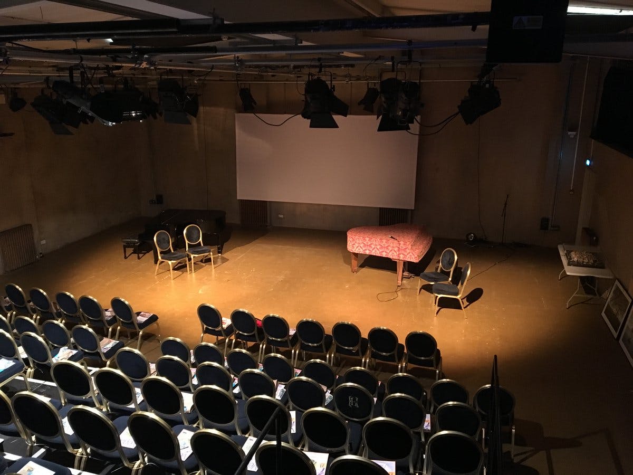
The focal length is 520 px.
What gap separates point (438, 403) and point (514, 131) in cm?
815

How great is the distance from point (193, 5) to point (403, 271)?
7.81m

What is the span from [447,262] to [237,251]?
15.9ft

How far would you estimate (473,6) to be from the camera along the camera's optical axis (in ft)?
15.3

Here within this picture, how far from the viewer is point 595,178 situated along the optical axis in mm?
10422

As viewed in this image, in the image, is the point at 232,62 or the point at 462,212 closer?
the point at 232,62

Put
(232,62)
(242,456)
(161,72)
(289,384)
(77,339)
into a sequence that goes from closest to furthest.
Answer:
1. (242,456)
2. (289,384)
3. (77,339)
4. (232,62)
5. (161,72)

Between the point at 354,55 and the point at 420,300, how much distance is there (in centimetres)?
431

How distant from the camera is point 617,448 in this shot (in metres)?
5.43

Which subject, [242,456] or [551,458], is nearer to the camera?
[242,456]

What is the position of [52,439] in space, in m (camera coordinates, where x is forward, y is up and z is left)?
(4.73, -1.84, 2.41)

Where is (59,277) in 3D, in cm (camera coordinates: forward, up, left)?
(1029, -80, 509)

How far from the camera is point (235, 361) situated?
604 cm

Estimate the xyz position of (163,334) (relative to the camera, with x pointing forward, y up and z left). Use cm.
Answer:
(795, -149, 235)

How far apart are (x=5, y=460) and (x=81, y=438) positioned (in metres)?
0.66

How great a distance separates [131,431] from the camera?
14.3 ft

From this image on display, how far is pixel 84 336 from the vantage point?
653 cm

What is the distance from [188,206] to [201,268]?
4351 mm

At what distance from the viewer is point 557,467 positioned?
17.0ft

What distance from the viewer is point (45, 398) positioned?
480 centimetres

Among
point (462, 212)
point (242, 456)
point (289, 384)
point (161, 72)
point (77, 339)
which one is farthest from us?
point (462, 212)

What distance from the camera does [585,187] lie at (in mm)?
10922

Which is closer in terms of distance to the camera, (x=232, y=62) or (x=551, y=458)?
(x=551, y=458)
